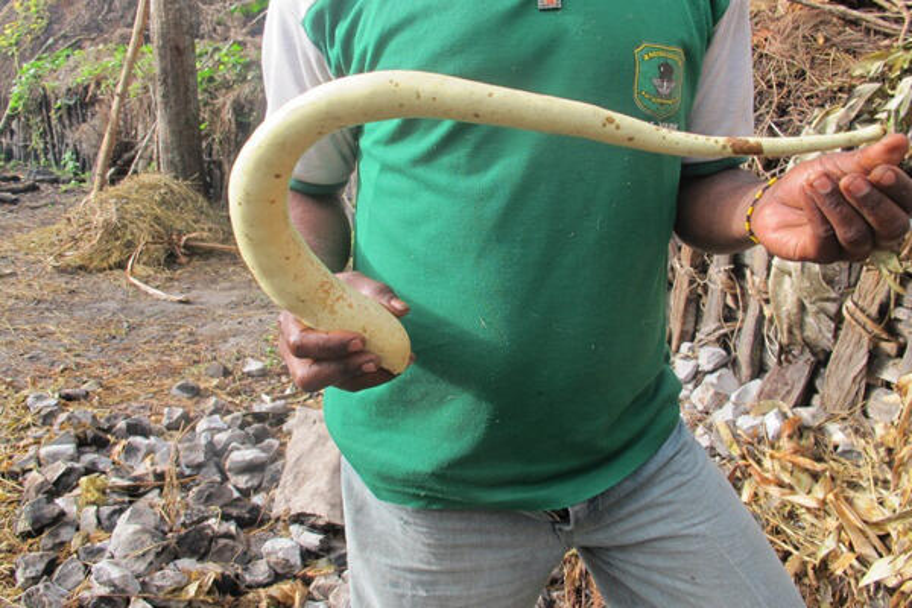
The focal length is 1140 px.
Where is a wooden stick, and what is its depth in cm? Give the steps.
Location: (149, 288)
Edges: (126, 263), (189, 303)
Size in pixels = sqrt((189 - 126)^2 + (303 - 263)^2) = 75 px
Actual size ≈ 22.3 cm
Distance from the camera = focal length * actual size / size in pixels = 1140 * 22.3 / 75 = 339.0 cm
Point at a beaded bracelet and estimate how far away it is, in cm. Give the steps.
Location: (753, 207)
Edges: (748, 237), (769, 180)
Size in pixels = sqrt((769 - 748)^2 + (237 - 180)^2) = 61 px
Actual size ≈ 7.2 cm
Distance from the camera = focal length * actual size / size in pixels = 1140 * 7.2 / 61 = 134.6 cm
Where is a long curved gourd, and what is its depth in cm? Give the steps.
Location: (417, 99)
Edges: (234, 218), (877, 126)
Size in pixels = sqrt((877 - 234)^2 + (218 - 126)^2) = 650 px
Actual size ≈ 70.6 cm
Distance from the camera = focal length * actual size / size in pixels = 1140 * 70.6 / 650 = 123.8 cm
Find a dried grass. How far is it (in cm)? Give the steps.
Location: (129, 225)
Edges: (20, 245), (213, 209)
Size in pixels = sqrt((213 - 20)^2 + (245 - 209)^2) = 196 px
Actual size ≈ 67.9 cm
Distance from the camera = focal length * actual size / size in pixels = 1140 * 67.9 / 196 = 394.9 cm
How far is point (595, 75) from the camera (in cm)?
131.5
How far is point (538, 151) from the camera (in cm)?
130.7
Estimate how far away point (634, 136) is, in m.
1.233
